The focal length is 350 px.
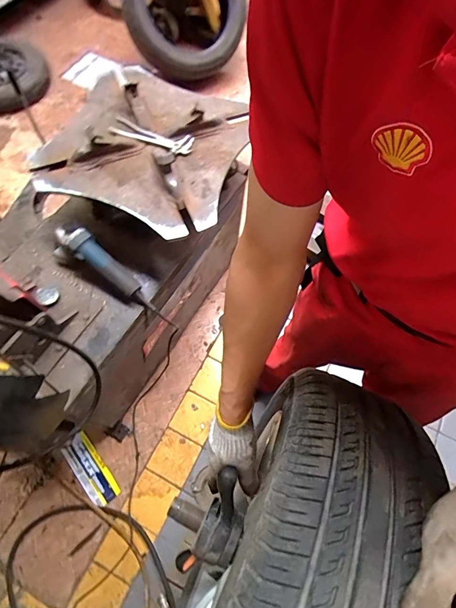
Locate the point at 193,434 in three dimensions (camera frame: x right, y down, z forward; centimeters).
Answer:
(-13.1, 48.8, 132.7)

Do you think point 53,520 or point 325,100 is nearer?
point 325,100

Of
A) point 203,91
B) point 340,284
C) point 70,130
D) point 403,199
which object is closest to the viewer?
point 403,199

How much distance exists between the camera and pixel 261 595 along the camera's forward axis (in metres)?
0.305

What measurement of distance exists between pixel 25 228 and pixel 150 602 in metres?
1.336

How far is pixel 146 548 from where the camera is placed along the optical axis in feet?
3.798

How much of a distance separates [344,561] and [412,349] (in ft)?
0.978

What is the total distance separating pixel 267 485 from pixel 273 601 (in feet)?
0.315

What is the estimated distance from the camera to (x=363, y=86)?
0.678 ft

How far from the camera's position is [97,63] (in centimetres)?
214.0

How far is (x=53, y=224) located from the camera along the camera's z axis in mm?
1075

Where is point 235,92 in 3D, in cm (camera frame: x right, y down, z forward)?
(4.1, -123.6, 206.7)

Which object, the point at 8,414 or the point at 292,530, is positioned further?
the point at 8,414

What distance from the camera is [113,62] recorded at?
2.193 m

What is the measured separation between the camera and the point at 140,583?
113.2 cm

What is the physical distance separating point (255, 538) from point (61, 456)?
1159mm

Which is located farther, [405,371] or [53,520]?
[53,520]

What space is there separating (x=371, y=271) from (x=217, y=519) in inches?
17.35

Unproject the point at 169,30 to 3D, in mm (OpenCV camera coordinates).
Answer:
(-349, -1618, 2089)

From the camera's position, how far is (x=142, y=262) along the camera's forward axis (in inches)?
40.23

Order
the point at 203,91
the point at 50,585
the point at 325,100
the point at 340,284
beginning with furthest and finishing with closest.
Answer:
the point at 203,91, the point at 50,585, the point at 340,284, the point at 325,100

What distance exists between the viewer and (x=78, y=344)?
91.0 cm

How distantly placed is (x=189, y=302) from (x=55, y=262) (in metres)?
0.485
